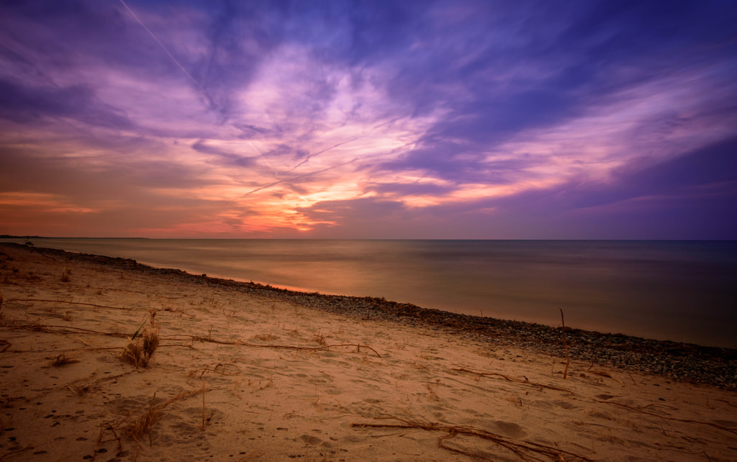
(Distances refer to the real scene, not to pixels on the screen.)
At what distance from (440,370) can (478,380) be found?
0.65 metres

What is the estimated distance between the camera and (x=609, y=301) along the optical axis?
62.3 ft

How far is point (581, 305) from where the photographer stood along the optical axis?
17797mm

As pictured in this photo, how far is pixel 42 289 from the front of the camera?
690cm

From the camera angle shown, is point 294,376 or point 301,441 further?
point 294,376

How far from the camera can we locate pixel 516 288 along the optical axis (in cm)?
2328

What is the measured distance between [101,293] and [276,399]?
7.27 metres

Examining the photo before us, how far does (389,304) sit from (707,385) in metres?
10.2

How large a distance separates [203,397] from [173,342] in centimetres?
239

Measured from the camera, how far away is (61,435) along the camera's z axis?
2.18m

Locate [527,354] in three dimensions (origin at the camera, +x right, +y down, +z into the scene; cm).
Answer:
(414, 322, 780)

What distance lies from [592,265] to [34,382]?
55.3 m

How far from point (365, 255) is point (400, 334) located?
54774mm

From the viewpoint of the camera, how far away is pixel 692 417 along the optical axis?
457 cm

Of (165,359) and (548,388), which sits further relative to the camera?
(548,388)

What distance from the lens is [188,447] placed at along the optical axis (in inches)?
92.0

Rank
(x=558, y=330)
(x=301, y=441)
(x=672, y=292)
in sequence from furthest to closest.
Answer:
(x=672, y=292) > (x=558, y=330) > (x=301, y=441)

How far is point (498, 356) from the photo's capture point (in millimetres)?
7277

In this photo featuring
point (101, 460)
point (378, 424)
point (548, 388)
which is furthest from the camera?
point (548, 388)

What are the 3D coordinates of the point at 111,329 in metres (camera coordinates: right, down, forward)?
(-4.06, 1.56, 4.73)

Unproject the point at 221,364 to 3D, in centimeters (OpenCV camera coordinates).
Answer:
(-200, 181, 406)

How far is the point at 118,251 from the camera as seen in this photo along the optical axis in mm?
55281

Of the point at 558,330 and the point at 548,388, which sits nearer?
the point at 548,388
